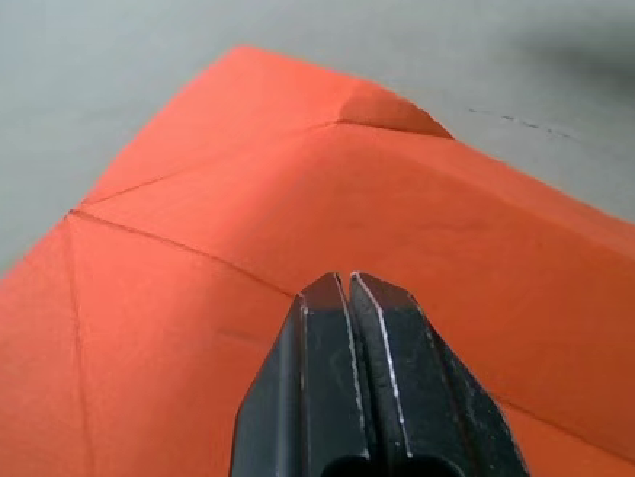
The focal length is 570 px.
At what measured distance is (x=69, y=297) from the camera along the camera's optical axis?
0.101 meters

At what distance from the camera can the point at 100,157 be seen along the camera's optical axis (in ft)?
0.458

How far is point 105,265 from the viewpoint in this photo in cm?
10.5

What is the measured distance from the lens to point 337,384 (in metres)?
0.065

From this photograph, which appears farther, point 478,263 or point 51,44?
point 51,44

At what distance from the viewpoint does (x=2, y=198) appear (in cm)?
13.0

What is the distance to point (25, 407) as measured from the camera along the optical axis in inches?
3.59

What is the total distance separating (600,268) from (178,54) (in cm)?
12.3

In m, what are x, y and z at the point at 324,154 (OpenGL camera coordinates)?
(0.002, 0.018, -0.125)

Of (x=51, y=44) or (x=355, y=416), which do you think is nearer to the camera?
(x=355, y=416)

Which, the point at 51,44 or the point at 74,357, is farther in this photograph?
the point at 51,44

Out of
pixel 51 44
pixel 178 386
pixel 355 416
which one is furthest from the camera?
pixel 51 44

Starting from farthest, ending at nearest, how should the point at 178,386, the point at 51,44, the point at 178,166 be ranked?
the point at 51,44
the point at 178,166
the point at 178,386

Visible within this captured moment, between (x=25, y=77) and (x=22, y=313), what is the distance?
85 millimetres

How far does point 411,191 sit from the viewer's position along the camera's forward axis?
12.2cm

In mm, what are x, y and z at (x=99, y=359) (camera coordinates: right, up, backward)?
(-37, -21, -96)

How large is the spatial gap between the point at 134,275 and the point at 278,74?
0.243ft

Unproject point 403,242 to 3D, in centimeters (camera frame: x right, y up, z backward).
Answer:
(1.7, -0.1, -11.5)

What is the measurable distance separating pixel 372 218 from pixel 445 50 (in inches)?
3.32

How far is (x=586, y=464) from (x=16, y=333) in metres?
0.098

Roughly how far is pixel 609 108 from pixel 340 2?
0.088 meters

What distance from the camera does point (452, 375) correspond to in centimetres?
6.8

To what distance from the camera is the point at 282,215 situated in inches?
4.58
